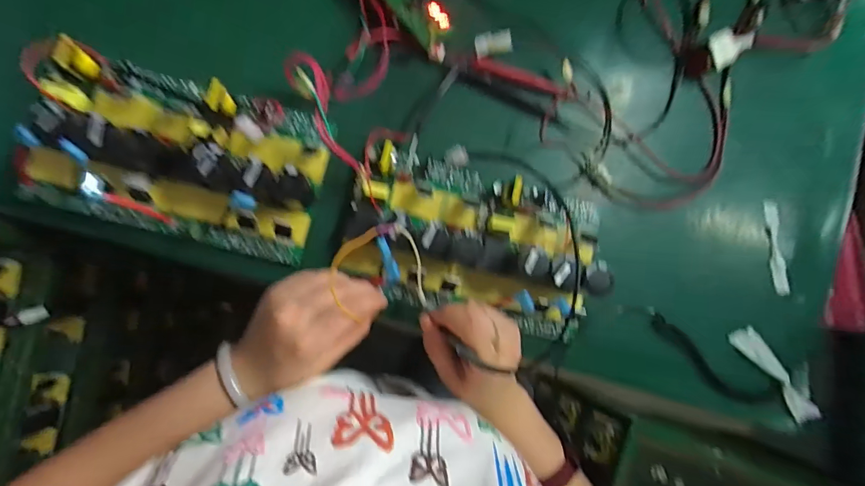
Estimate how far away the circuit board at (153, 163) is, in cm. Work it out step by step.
Endpoints: (29, 106), (323, 183)
Real size ≈ 26.5 cm
Apparent size = √((323 − 29)² + (183 − 106)²) = 304 px
Focal length ≈ 410 px
Depth = focal length × real size ÷ apparent size = 410 × 26.5 ÷ 304 = 35.7 cm
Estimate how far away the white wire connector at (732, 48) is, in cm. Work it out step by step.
Endpoints: (707, 42), (753, 42)
Real size ≈ 5.0 cm
Apparent size = 753 − 707 = 46 px
Depth = focal length × real size ÷ apparent size = 410 × 5.0 ÷ 46 = 44.6 cm
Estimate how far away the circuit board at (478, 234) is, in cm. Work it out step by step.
Endpoints: (351, 204), (614, 282)
Real size ≈ 25.1 cm
Apparent size = √((614 − 351)² + (282 − 204)²) = 274 px
Depth = focal length × real size ÷ apparent size = 410 × 25.1 ÷ 274 = 37.6 cm
